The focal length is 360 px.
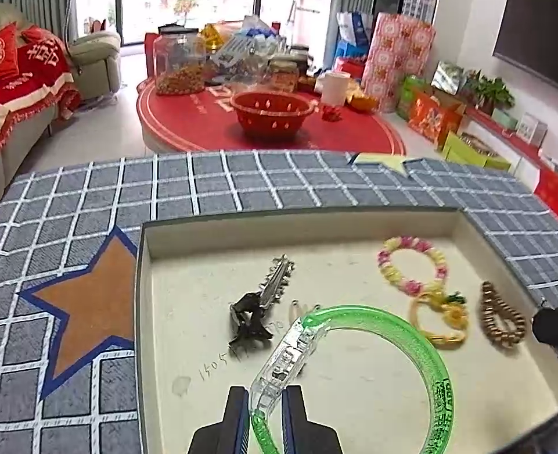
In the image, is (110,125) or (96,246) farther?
(110,125)

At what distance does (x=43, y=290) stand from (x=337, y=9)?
3449 mm

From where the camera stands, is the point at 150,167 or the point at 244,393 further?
the point at 150,167

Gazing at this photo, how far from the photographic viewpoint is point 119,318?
0.719ft

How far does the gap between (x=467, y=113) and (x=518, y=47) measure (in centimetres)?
61.0

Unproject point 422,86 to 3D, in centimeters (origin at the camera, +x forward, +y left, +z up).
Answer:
(229.2, -100.4, 104.6)

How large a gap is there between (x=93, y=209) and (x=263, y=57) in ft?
3.24

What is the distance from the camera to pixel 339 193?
14.86 inches

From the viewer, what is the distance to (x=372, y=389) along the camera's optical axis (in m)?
0.19

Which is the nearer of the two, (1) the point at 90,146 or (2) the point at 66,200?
(2) the point at 66,200

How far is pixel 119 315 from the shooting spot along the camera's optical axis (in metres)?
0.22

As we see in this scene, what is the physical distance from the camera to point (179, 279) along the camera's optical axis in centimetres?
25.1

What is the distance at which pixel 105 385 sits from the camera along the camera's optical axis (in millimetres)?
179

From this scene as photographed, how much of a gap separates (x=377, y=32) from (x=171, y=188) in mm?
2520

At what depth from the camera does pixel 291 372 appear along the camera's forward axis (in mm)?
120

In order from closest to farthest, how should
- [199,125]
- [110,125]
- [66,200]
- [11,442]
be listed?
1. [11,442]
2. [66,200]
3. [199,125]
4. [110,125]

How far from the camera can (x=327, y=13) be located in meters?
2.98

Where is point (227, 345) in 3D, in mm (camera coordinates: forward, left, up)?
(209, 32, -72)

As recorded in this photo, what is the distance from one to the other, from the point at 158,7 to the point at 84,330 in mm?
4586

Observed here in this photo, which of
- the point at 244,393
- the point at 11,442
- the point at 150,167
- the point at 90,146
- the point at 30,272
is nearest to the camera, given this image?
the point at 244,393

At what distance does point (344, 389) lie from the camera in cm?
19.3

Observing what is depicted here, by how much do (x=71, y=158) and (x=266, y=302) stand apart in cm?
174.5

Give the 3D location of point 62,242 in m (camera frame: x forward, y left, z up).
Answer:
(0.277, 0.191, -0.005)
